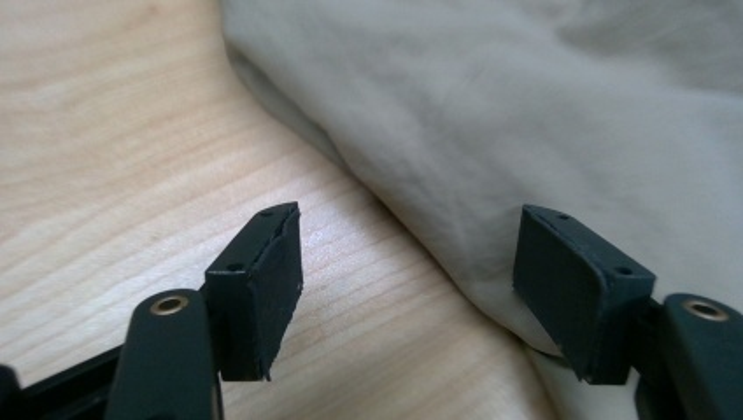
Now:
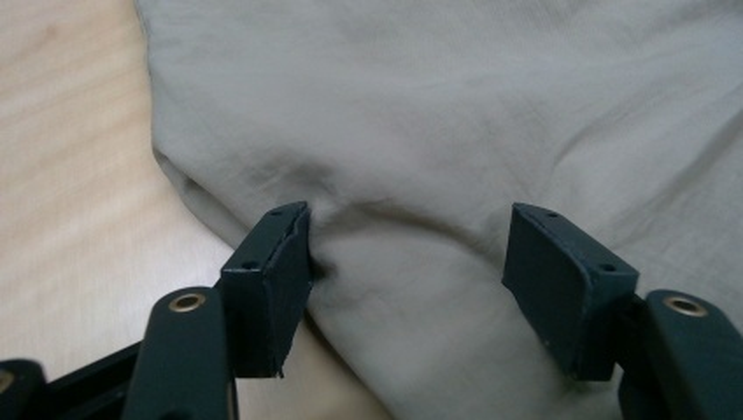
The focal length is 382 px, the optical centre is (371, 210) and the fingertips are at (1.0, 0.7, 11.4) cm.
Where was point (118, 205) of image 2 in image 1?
[221, 165]
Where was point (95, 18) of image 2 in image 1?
[193, 1]
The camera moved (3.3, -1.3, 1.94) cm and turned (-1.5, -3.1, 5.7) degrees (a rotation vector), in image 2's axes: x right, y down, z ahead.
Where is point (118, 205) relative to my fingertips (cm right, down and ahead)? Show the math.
In image 1: (221, 165)
Lens distortion: small
With the camera's turn undone = (221, 165) rotated by (1.5, 3.1, -5.7) degrees = (240, 170)
Shift in x = 240 - 118 = 122 px
Pixels from centre = 240 - 371 = -131 px
Depth = (focal length * move right - pixels from centre * move ahead) / shift = (382 * 3.3 - (-131) * 1.94) / 122 = (1260.6 - (-254.14)) / 122 = 1514.74 / 122 = 12.4 cm
Right of the camera = (x - centre x) * depth / focal length = (118 - 371) * 12.4 / 382 = -8.2 cm
Down from the camera = (y - centre y) * depth / focal length = (205 - 210) * 12.4 / 382 = -0.2 cm
From the fingertips = (right, down, depth) - fingertips = (-8.2, -0.2, 12.4) - (1.0, 0.7, 11.4) = (-9.2, -0.9, 1.0) cm
Between the fingers? no
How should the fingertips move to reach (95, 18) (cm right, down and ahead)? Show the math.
In image 1: (193, 1)
Lens distortion: small
With the camera's turn undone = (193, 1) rotated by (1.5, 3.1, -5.7) degrees = (195, 11)
Shift in x = 195 - 95 = 100 px
Pixels from centre = 195 - 371 = -176 px
Depth = (focal length * move right - pixels from centre * move ahead) / shift = (382 * 3.3 - (-176) * 1.94) / 100 = (1260.6 - (-341.44)) / 100 = 1602.04 / 100 = 16.0 cm
Right of the camera: about -11.7 cm
Down from the camera: about -8.2 cm
From the fingertips = (right, down, depth) - fingertips = (-11.7, -8.2, 16.0) - (1.0, 0.7, 11.4) = (-12.7, -8.9, 4.6) cm
Between the fingers? no
